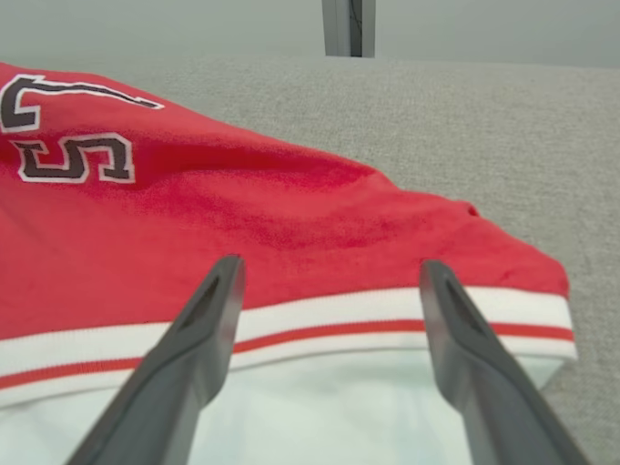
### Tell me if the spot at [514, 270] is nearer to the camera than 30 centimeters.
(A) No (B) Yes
(B) Yes

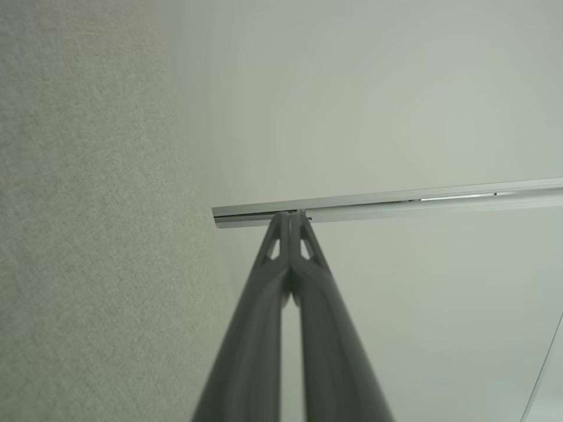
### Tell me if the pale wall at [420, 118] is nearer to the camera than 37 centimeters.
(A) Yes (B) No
(B) No

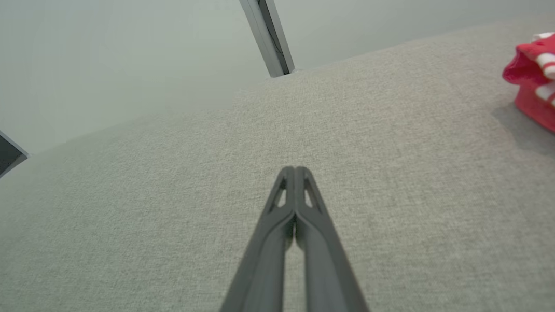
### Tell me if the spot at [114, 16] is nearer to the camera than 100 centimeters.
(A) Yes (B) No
(A) Yes

